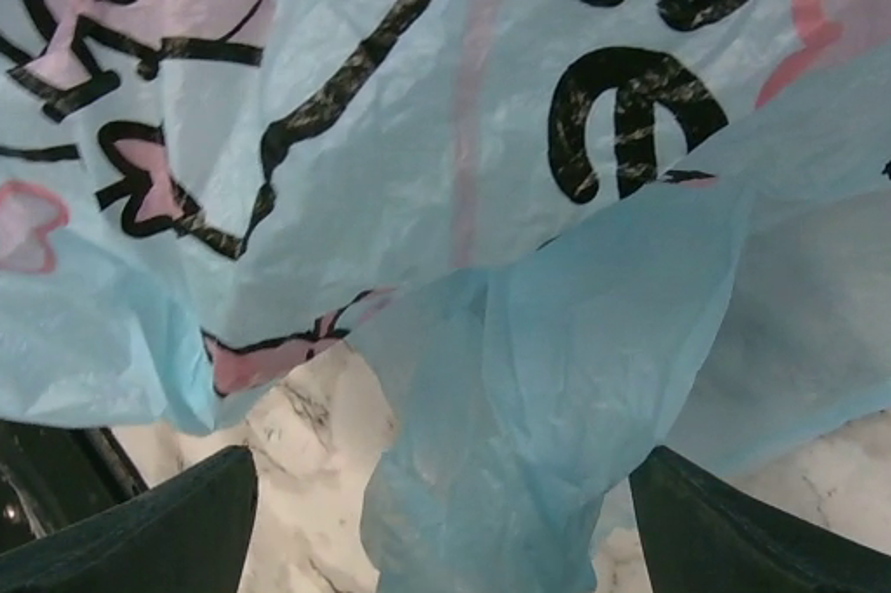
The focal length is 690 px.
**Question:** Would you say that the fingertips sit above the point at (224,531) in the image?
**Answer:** yes

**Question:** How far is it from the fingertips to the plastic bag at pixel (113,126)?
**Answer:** 91 millimetres

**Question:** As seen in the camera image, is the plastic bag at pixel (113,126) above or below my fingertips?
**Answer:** above

